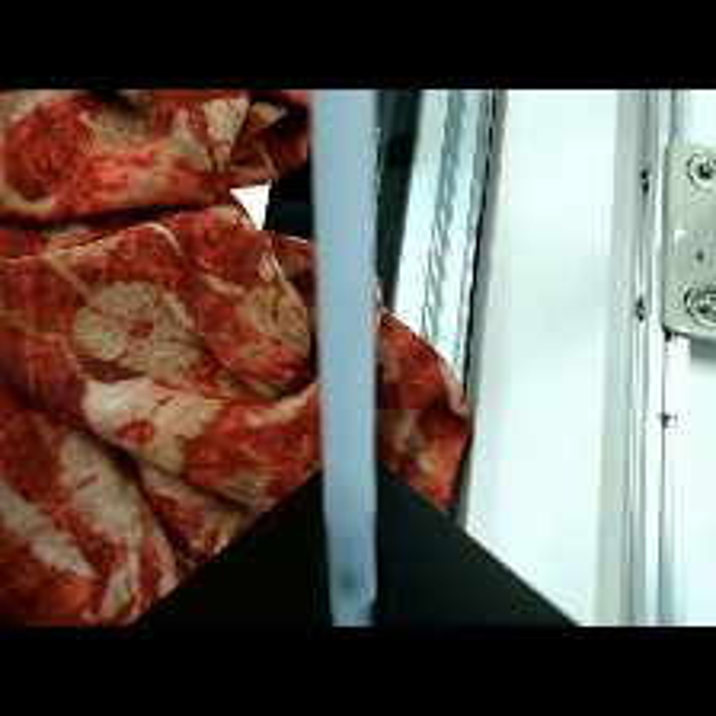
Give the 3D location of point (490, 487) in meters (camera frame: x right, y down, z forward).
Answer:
(0.068, 0.051, 0.335)

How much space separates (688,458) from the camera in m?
0.35

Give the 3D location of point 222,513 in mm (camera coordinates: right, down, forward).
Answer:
(-39, 50, 269)

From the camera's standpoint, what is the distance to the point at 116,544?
26.7 cm

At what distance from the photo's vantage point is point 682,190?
37.5 cm

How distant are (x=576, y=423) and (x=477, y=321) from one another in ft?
0.21

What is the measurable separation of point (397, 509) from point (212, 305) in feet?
0.70

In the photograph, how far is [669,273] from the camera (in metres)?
0.36

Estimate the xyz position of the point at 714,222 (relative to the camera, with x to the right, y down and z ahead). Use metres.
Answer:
(0.184, -0.072, 0.371)

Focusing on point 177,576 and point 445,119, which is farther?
point 445,119

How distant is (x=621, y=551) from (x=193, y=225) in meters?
0.23

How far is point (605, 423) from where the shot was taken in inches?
13.77

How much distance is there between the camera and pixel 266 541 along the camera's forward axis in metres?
0.08

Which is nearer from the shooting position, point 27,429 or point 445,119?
point 27,429

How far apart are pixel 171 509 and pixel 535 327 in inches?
7.36

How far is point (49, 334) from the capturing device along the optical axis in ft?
0.88

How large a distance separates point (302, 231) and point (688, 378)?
7.54 inches

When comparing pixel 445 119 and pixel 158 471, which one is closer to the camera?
pixel 158 471

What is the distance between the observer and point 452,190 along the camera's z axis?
1.243 feet

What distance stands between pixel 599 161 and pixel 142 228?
234mm

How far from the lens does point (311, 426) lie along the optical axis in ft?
0.82
